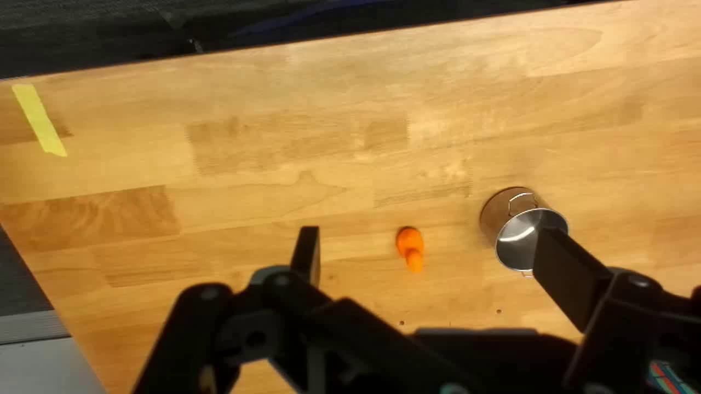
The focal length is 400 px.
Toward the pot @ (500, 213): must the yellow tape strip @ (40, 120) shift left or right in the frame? right
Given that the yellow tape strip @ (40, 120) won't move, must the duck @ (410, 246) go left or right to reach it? left
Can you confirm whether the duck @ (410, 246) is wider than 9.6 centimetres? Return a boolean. false
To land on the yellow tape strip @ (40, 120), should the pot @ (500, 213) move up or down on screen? up
